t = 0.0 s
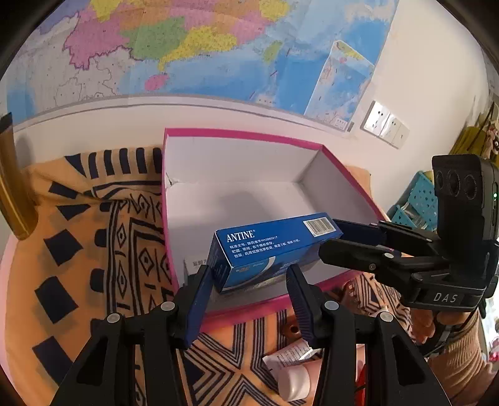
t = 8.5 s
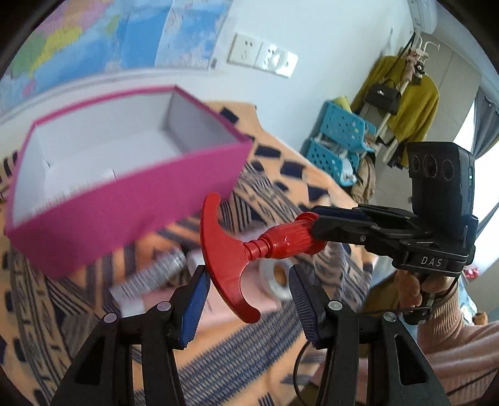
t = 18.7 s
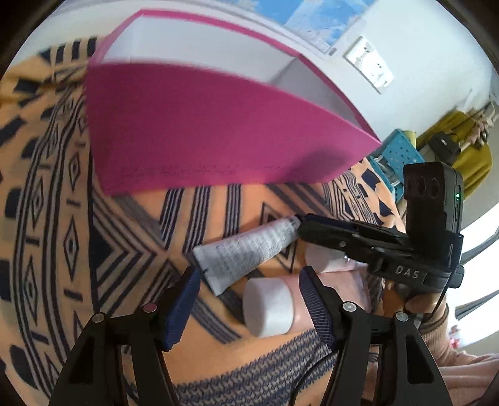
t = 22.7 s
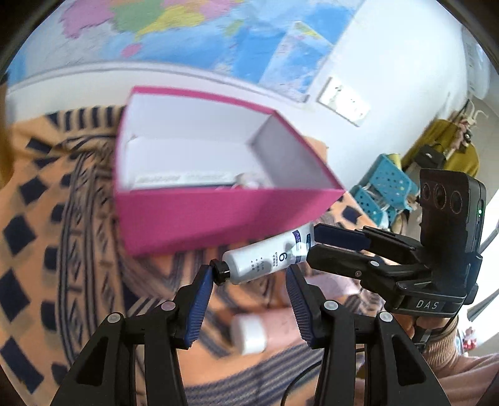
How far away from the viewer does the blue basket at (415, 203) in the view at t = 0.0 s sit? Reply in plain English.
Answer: Somewhere near 64.6 cm.
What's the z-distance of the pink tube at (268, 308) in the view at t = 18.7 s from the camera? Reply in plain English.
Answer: Looks like 10.5 cm.
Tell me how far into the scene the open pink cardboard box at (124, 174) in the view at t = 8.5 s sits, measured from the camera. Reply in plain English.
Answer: Roughly 12.4 cm from the viewpoint.
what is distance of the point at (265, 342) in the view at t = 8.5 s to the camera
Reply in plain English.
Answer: Approximately 16.9 cm.
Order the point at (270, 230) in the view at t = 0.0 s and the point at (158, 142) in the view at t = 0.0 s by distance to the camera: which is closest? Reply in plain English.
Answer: the point at (270, 230) in the view at t = 0.0 s
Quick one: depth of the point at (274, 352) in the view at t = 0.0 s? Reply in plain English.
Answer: 16.9 cm.
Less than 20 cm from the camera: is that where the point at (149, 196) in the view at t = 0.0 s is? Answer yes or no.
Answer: no
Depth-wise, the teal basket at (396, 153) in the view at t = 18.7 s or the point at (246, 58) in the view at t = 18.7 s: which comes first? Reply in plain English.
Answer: The closer one is the point at (246, 58) in the view at t = 18.7 s.
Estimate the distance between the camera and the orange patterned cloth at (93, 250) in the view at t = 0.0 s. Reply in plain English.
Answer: Estimated at 18.6 cm.
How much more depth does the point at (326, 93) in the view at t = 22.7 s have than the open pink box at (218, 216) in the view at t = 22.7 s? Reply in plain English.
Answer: My estimate is 21.5 cm.
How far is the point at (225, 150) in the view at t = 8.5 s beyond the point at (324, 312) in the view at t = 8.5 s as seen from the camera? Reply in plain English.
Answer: Just about 12.0 cm.
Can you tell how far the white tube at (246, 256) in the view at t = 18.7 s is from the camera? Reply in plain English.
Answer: Approximately 13.6 cm.
